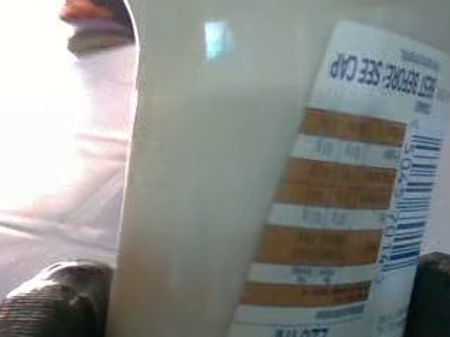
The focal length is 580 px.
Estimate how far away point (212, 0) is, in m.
0.07
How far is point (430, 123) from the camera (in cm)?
8.0
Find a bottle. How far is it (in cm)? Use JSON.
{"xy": [303, 36], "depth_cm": 7.1}
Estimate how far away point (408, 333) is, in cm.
9.0
